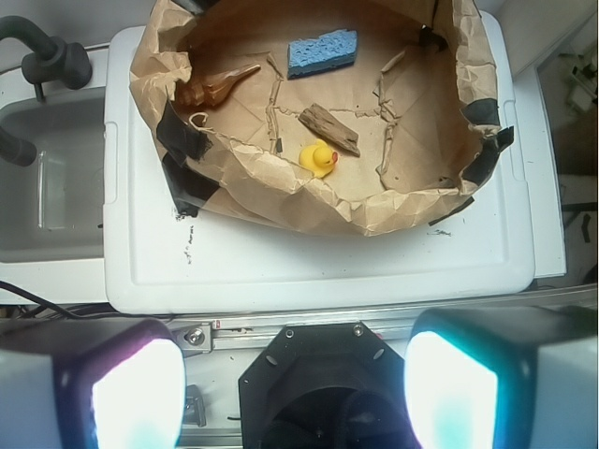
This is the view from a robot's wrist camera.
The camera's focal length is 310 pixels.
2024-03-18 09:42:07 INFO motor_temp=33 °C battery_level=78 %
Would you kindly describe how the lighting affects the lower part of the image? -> Two very bright, overexposed glows with bluish and purplish edges appear near the bottom corners.
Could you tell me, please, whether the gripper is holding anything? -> The gripper does not appear to be holding anything.
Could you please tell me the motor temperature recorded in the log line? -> The recorded motor temperature is 33 °C.
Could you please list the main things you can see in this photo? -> Paper bag, sponge, toy duck, wood piece, shell-like object, sink, white lid
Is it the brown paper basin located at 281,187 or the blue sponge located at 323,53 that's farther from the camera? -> Measured from the camera, the farther of the brown paper basin located at 281,187 and the blue sponge located at 323,53 is the blue sponge.
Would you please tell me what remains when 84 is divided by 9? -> The remainder is 3.
